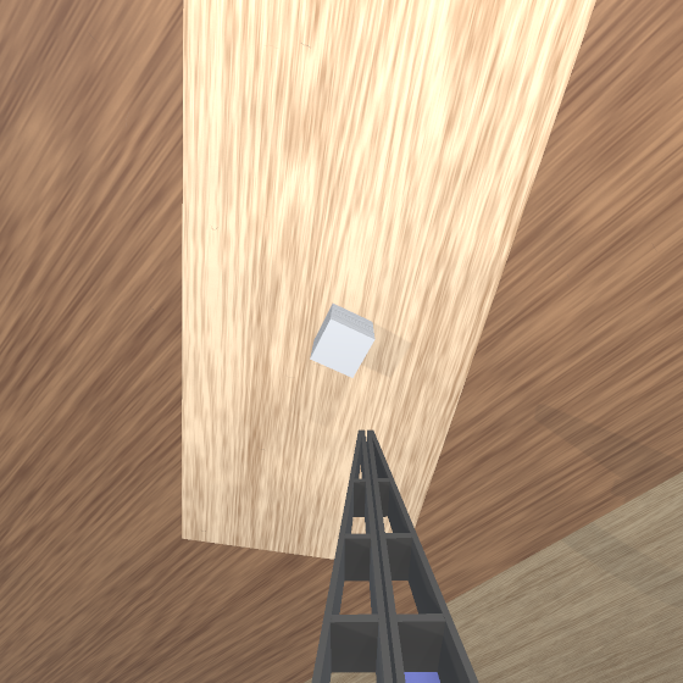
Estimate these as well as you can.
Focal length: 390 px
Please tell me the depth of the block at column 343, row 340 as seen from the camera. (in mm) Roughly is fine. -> approximately 262 mm
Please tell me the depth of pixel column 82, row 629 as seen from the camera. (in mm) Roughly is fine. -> approximately 457 mm
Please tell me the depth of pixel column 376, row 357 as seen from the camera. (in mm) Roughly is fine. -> approximately 304 mm
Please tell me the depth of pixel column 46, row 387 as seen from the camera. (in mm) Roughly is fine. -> approximately 323 mm
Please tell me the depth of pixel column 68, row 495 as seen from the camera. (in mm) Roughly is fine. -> approximately 372 mm
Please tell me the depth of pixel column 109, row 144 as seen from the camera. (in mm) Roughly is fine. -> approximately 248 mm
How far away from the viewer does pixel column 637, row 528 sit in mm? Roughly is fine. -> approximately 1216 mm
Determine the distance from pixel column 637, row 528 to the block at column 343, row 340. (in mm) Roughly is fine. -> approximately 1448 mm
